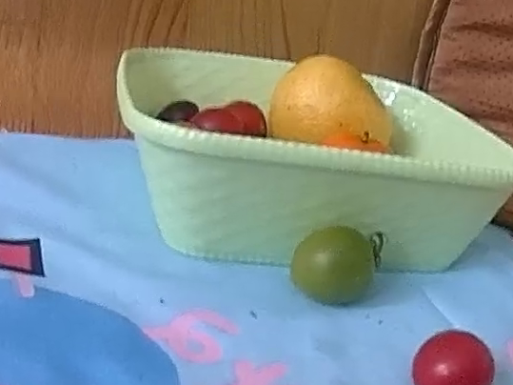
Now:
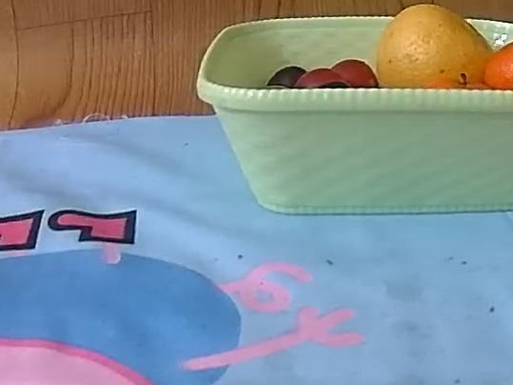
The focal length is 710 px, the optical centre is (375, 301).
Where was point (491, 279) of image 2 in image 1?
[408, 340]
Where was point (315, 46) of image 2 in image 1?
[206, 81]
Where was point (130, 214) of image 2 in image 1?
[34, 242]
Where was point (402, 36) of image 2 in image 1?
[304, 85]
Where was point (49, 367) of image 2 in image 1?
out of view
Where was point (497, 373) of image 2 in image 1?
out of view
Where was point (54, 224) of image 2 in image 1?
out of view
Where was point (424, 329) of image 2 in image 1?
out of view
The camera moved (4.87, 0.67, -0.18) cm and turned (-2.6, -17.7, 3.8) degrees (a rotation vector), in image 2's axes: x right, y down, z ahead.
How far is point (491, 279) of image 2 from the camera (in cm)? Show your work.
Match in image 1: (408, 340)
Lens distortion: small
Without the rotation = (408, 340) rotated by (2.6, 17.7, -3.8) degrees = (640, 299)
Disparity in x = 640 - 491 = 149 px
Pixels from centre = 640 - 375 = 265 px
Depth = (focal length × move right - pixels from centre × move ahead) / disparity = (710 × 4.87 - 265 × (-0.18)) / 149 = (3457.7 - (-47.7)) / 149 = 3505.4 / 149 = 23.5 cm
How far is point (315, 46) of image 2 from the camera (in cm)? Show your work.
Match in image 1: (206, 81)
Lens distortion: too large to triangulate
Estimated depth ≈ 37.7 cm
